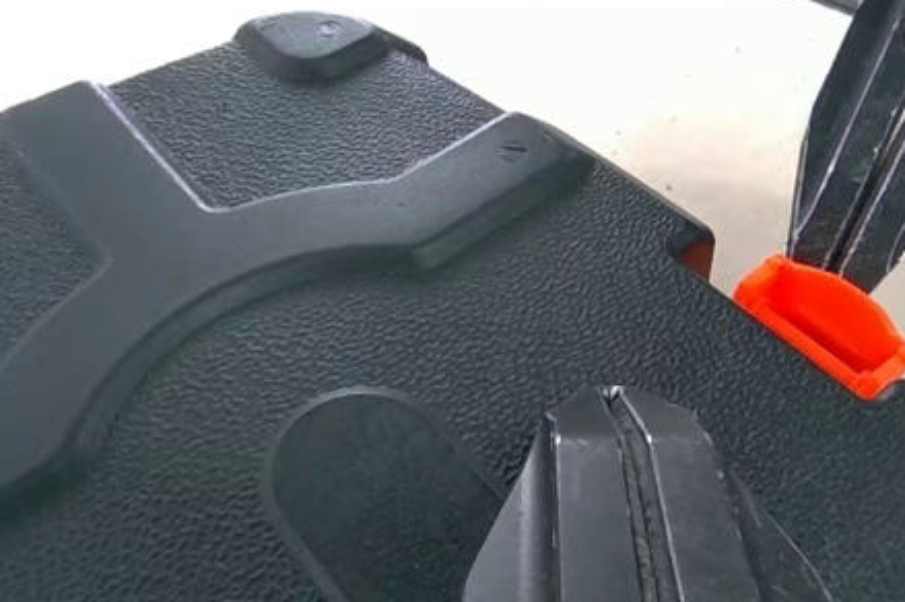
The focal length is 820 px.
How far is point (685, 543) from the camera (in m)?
0.066
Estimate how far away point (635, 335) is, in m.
0.117
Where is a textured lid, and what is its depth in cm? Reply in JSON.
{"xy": [297, 557], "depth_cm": 9.5}
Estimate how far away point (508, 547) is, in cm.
7.1
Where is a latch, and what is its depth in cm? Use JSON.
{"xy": [829, 320], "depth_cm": 12.7}
